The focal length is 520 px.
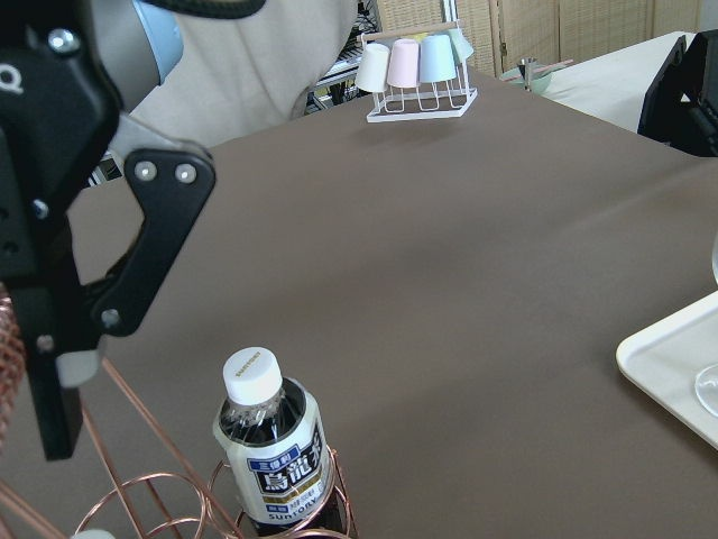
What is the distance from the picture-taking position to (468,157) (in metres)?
0.932

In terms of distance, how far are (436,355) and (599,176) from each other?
41.9cm

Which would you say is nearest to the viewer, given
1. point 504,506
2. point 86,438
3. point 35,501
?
point 504,506

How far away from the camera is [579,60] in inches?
83.90

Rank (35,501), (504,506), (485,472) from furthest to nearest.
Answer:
(35,501)
(485,472)
(504,506)

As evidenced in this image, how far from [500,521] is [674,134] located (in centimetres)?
71.1

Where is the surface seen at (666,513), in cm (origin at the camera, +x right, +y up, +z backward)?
(22.3, -17.9, -37.6)

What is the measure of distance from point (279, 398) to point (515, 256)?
0.446 m

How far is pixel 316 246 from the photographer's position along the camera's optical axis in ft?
2.632

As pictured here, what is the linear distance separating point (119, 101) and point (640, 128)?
0.904m

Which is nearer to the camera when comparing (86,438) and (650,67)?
(86,438)

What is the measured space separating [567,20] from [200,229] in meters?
1.786

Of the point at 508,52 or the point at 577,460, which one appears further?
the point at 508,52

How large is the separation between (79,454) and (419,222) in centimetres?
52.9

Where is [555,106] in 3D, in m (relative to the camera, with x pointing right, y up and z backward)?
(0.387, 0.320, -1.026)

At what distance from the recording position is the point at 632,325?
52.8 cm

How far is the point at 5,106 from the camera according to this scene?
0.494 feet

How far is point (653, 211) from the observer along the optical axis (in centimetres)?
67.4

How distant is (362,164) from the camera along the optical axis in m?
1.019

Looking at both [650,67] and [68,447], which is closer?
[68,447]

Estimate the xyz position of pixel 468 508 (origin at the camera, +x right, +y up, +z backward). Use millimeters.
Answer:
(86, -192, -414)

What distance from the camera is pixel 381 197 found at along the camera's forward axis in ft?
2.903

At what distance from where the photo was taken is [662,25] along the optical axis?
2155 mm
